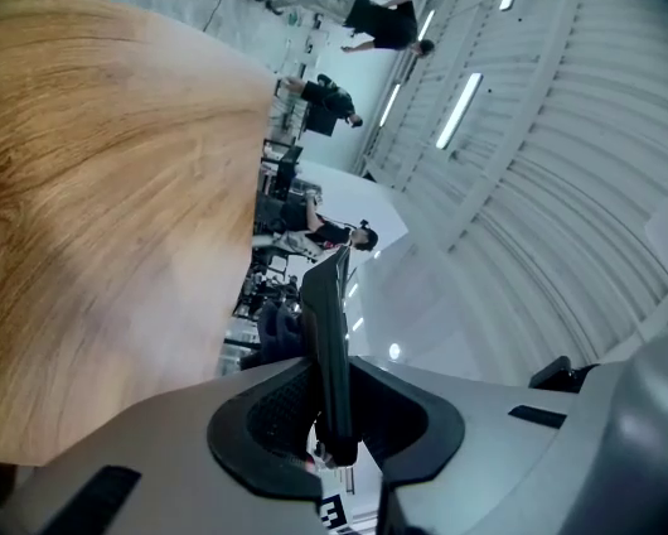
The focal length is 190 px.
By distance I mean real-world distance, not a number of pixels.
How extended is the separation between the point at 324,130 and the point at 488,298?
324.5 centimetres

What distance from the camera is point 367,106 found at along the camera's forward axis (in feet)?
13.91

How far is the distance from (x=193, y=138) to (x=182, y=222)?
6.16 inches

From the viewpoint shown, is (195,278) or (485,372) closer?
(195,278)

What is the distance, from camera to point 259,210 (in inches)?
57.73

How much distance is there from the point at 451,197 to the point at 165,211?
3.01m

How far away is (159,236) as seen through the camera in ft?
0.78

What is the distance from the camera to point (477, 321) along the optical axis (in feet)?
5.03

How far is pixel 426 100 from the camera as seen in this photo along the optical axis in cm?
303.9

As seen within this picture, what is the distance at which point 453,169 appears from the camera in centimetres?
236.7

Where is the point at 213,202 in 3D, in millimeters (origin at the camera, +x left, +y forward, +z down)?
(302, 417, -163)

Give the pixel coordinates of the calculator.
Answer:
[327, 335]

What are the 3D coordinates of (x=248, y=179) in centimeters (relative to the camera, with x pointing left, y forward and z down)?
(33.3, 67.1, -34.5)

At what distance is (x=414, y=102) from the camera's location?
11.371ft

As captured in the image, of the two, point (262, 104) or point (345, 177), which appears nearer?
point (262, 104)

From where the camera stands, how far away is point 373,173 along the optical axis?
14.849ft

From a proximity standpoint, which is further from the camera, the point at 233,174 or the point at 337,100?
the point at 337,100

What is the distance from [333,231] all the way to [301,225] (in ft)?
0.88
